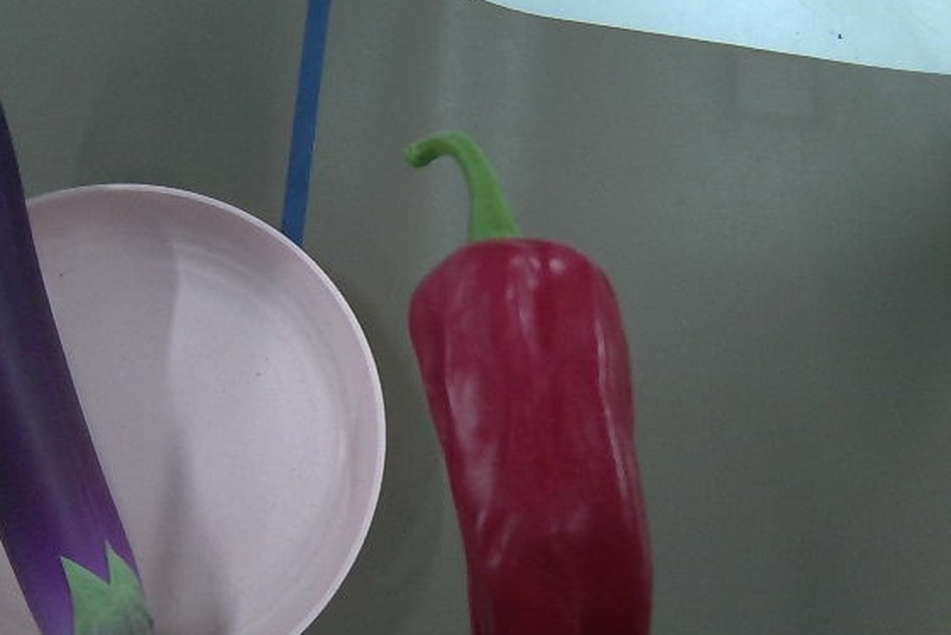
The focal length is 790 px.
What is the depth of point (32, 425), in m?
0.266
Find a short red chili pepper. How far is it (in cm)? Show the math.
Location: (516, 329)
Edge pixels: (444, 452), (631, 415)
Apparent size = sqrt((631 - 444)**2 + (452 - 415)**2) = 191 px
Actual size ~ 3.0 cm
Depth = focal length * actual size / apparent size = 790 * 3.0 / 191 = 12.4 cm
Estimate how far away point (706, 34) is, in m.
0.505
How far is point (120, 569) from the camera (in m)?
0.269
